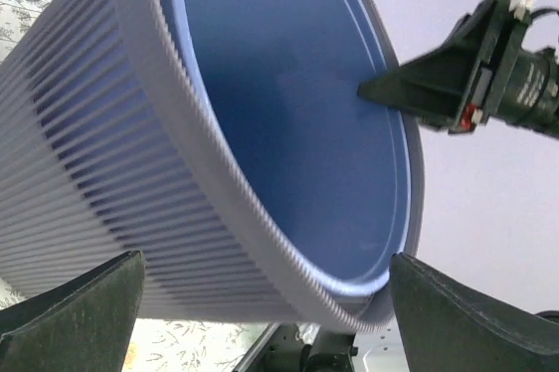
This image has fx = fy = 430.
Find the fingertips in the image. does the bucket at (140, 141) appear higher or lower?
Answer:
Higher
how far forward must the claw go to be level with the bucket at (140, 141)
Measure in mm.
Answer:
53 mm
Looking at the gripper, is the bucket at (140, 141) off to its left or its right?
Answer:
Left
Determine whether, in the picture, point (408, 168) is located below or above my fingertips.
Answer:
Above
